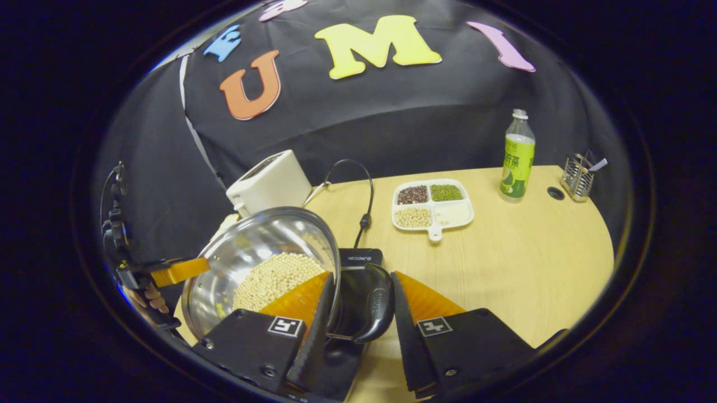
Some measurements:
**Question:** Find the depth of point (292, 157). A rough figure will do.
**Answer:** 17in.

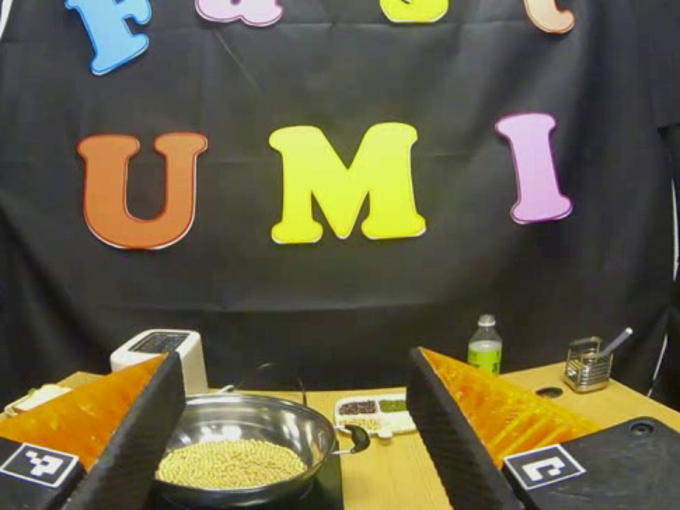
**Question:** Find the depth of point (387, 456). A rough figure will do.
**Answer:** 24in.

